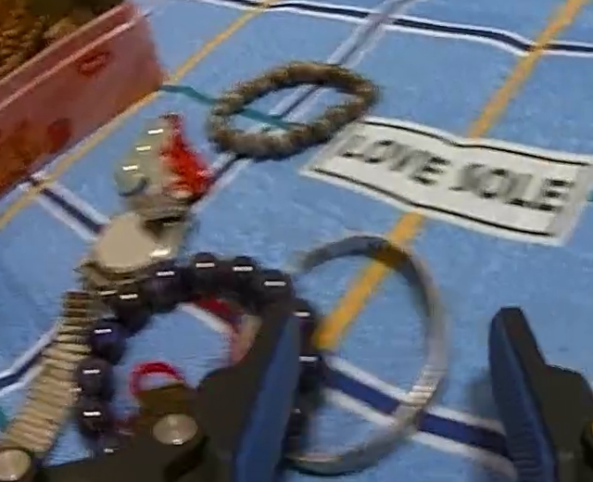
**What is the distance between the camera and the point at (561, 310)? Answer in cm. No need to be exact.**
13 cm.

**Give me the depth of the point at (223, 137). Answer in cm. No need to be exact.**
22 cm.

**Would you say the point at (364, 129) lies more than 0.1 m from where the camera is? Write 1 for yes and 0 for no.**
1

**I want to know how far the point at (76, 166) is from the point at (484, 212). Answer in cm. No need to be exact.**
18 cm.

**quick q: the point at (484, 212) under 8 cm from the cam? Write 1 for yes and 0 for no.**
0

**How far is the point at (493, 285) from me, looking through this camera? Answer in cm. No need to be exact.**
15 cm.

